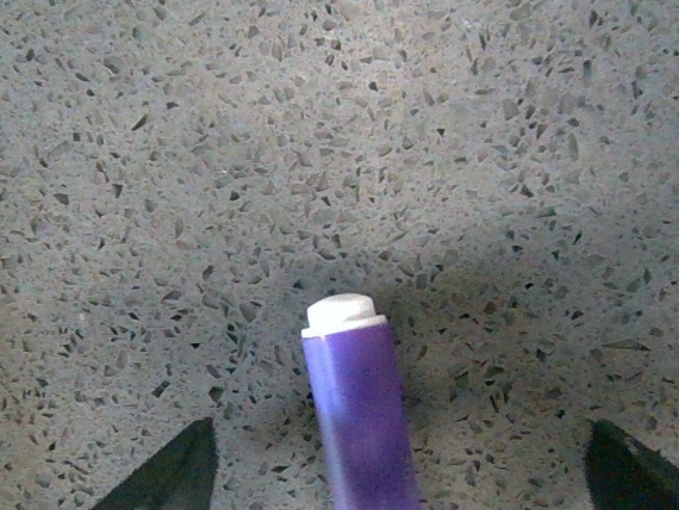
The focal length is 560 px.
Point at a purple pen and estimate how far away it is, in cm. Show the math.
Pixel: (367, 474)
Opposite edges: (330, 485), (414, 469)
Apparent size = sqrt((414 - 330)^2 + (485 - 469)^2) = 86 px
True size ≈ 1.5 cm
Distance from the camera = focal length * true size / apparent size = 560 * 1.5 / 86 = 9.8 cm
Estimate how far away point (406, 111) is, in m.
0.106
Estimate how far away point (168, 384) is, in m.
0.110
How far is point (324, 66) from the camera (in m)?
0.107
